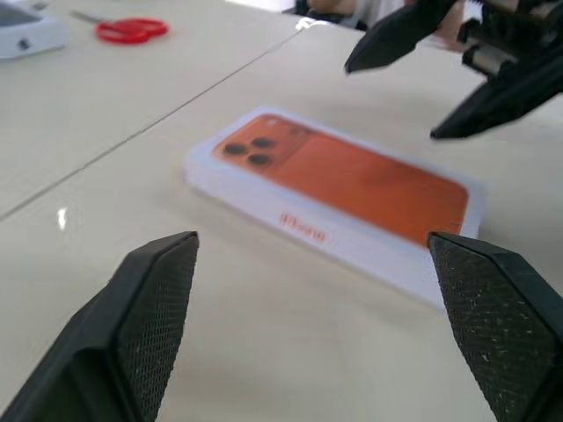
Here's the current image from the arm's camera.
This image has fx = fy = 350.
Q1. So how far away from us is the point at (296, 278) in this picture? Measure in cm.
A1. 18.7 cm

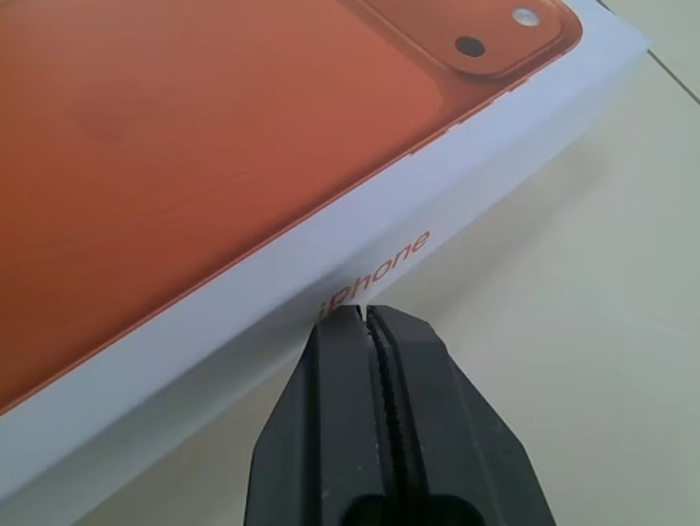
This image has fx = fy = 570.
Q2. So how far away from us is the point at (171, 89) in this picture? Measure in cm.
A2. 10.2 cm

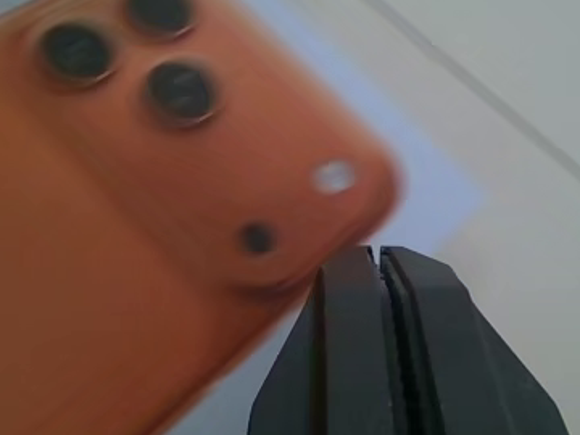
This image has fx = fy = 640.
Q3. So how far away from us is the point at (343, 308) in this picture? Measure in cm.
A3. 7.4 cm

